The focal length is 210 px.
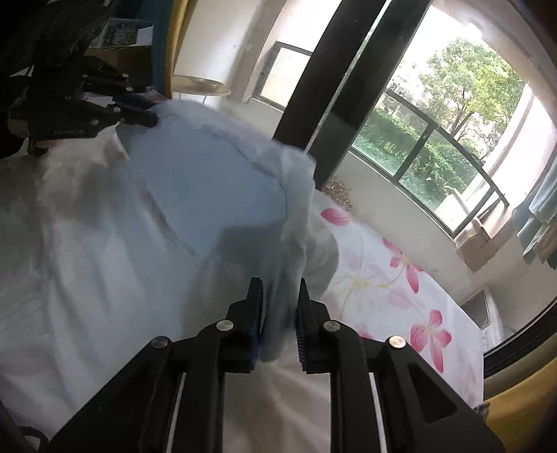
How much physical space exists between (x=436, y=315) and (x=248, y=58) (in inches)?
80.30

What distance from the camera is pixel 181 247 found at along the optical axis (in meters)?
0.171

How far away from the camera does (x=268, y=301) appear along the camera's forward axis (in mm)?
104

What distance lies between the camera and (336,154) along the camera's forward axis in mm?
351

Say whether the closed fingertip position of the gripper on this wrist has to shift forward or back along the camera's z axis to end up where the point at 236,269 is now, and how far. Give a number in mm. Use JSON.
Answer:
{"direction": "forward", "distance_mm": 39}

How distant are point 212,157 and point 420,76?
1.741m

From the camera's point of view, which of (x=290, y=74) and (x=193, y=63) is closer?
(x=193, y=63)

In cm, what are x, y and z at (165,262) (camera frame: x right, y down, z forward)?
(-9.2, 2.5, 15.7)

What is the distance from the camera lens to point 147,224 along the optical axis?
0.173 meters

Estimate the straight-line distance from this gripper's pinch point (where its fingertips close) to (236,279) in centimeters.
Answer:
4.9

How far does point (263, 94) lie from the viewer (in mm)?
1711

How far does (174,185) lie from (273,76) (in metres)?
1.949

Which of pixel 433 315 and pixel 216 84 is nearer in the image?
pixel 433 315

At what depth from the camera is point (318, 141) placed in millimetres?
345

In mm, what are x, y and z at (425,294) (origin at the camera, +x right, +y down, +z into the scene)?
(219, 93, 254)

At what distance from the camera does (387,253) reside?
0.290m

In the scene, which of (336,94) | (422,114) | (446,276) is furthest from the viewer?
(446,276)

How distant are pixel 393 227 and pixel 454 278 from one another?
74.6cm

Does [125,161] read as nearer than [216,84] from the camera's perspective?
Yes

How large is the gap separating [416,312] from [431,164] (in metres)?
1.586

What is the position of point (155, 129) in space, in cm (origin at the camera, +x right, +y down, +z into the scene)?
(-12.4, -10.4, 17.4)

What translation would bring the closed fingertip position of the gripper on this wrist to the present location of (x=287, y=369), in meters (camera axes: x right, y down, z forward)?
(0.006, 0.063, 0.003)

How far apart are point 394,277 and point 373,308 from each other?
79mm

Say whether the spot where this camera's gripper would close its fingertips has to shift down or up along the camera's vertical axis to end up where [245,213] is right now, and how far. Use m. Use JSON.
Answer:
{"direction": "up", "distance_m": 0.051}

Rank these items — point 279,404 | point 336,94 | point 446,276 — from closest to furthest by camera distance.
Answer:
point 279,404 → point 336,94 → point 446,276

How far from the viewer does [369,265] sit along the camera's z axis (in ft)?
0.835

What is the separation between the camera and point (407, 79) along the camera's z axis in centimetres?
106.0
